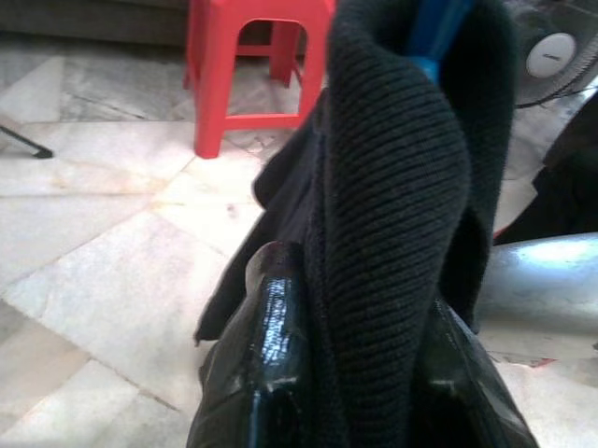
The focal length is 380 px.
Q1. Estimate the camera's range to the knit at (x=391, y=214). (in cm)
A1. 5.5 cm.

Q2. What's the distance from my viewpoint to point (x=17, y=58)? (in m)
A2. 1.046 m.

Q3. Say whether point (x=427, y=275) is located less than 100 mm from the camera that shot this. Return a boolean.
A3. True

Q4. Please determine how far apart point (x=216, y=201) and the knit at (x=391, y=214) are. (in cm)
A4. 91.2 cm.

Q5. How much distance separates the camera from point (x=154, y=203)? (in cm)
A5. 89.7 cm.

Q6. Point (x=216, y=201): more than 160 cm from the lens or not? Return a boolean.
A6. False

